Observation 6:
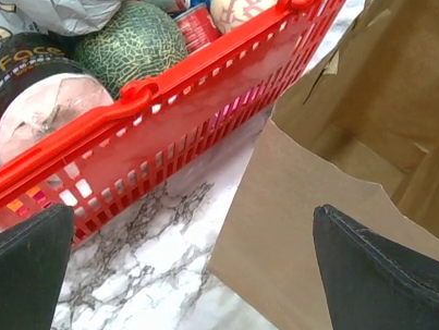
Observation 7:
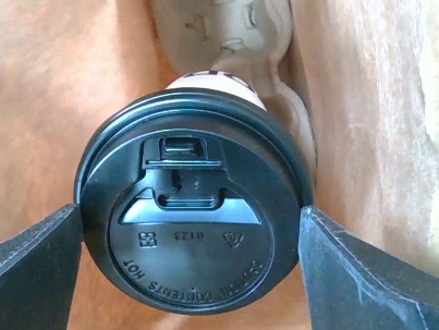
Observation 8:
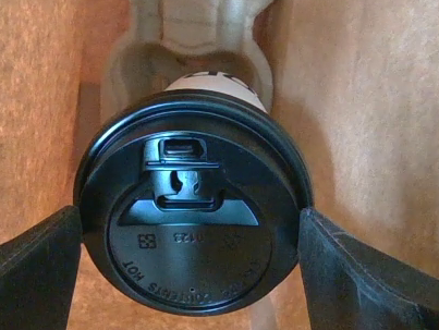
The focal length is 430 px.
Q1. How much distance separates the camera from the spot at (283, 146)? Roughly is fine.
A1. about 141 millimetres

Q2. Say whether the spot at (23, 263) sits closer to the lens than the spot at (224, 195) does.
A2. yes

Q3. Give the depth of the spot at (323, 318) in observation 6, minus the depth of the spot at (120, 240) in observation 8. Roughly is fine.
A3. 196 millimetres

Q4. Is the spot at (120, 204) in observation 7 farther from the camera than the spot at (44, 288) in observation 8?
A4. yes

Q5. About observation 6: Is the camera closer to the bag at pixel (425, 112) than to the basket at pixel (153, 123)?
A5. no

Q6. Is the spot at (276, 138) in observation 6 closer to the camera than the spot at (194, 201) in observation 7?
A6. no

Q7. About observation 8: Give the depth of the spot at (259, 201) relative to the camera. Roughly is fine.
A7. about 138 millimetres

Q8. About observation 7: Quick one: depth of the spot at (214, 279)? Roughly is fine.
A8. about 151 millimetres

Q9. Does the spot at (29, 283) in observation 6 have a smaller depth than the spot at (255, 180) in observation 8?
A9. yes

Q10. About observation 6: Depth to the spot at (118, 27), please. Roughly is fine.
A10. about 406 millimetres

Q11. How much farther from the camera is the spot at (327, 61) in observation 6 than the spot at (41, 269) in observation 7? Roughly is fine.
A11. 118 millimetres

